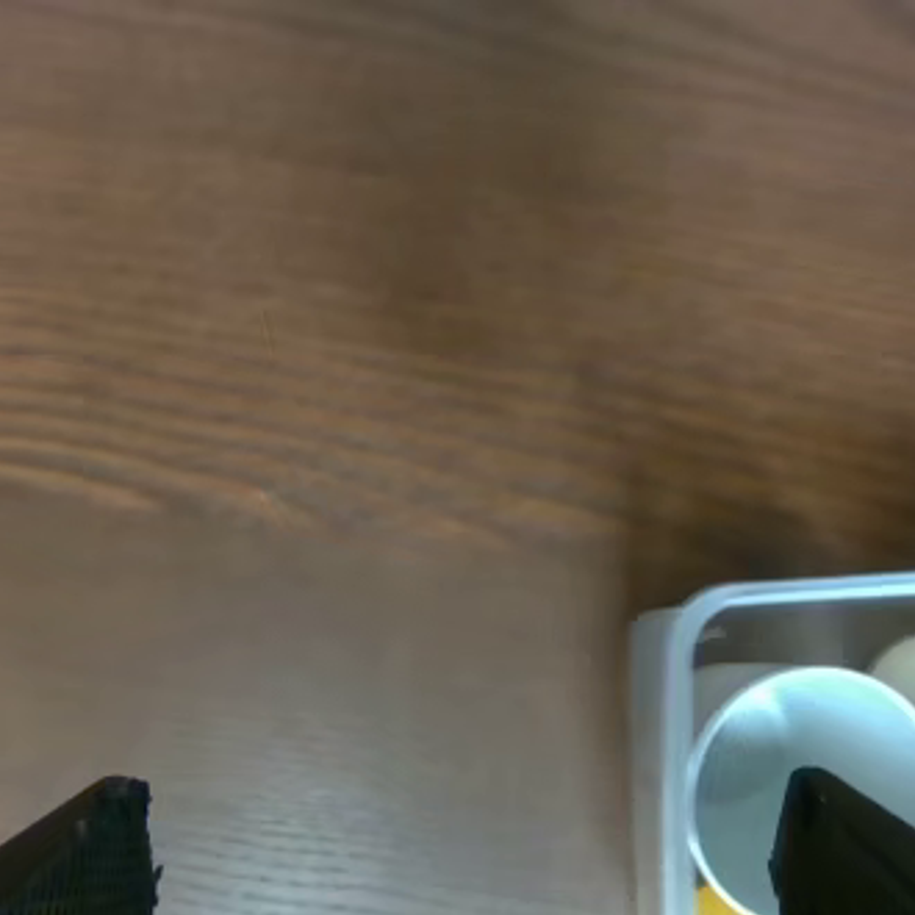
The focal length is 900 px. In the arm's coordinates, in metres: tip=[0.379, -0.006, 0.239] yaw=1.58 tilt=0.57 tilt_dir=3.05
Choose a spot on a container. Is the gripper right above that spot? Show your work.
Container: at (811, 622)
Where the gripper would land: (402, 658)
Error right in the image ≈ 0.152 m
Error up in the image ≈ 0.015 m
Image right, in the arm's axes = (cos(yaw), sin(yaw)) = (cos(1.58), sin(1.58)) = (-0.009, 1.000)
Image up, in the arm's axes = (-sin(yaw), cos(yaw)) = (-1.000, -0.009)
Move = error right × image right + error up × image up = 0.152 × (-0.009, 1.000) + 0.015 × (-1.000, -0.009) = (-0.016, 0.152) m
New position = tip + move = (0.379, -0.006) + (-0.016, 0.152) = (0.363, 0.146) m
Length of the move = √((-0.016)² + 0.152²) = 0.153 m
Lined up (within 0.02 m)? 0.153 ≥ 0.02, so no
